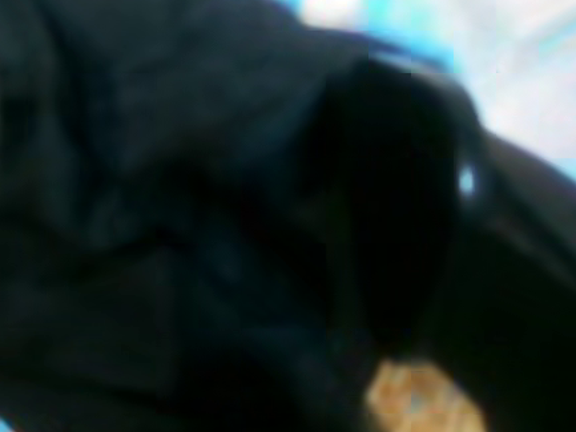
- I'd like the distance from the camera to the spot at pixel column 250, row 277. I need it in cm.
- about 15.5 cm
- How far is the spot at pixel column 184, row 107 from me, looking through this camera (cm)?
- about 17.3 cm
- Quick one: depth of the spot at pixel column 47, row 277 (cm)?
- about 17.8 cm
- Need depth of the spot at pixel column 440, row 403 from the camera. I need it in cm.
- about 16.7 cm
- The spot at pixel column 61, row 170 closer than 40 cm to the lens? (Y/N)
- Y
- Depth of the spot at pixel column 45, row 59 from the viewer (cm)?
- about 17.9 cm
